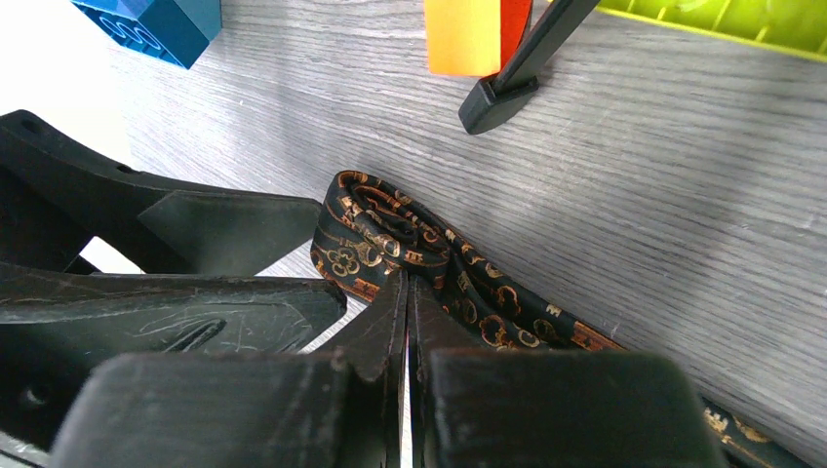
find the forward offset of the orange block from the fingertips along the tool axis
I need it in cm.

2.2 cm

which way to nudge the arm for the orange block, left or right
A) right
B) left

A)

does the gripper need to shift left to line up with the blue brick
A) Yes
B) No

A)

Along the tool's pointing axis, how far past the tip is the blue brick?
A) 5.9 cm
B) 24.0 cm
C) 11.9 cm

C)

